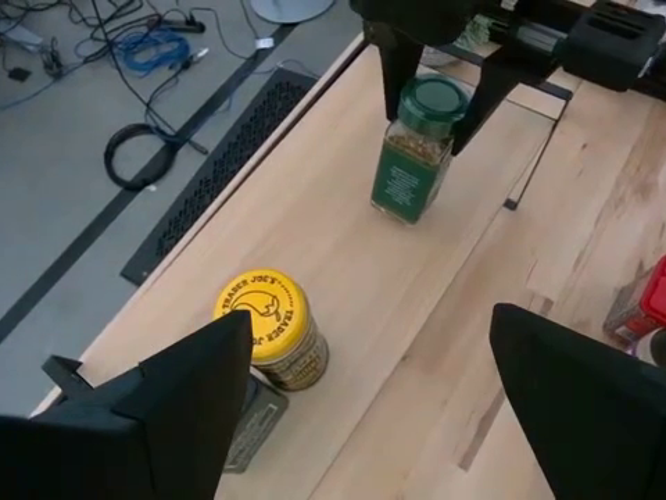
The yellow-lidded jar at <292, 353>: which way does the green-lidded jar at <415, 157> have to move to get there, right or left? left
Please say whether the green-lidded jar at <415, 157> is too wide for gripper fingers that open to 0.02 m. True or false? true
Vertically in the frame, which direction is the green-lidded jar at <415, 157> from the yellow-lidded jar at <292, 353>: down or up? up
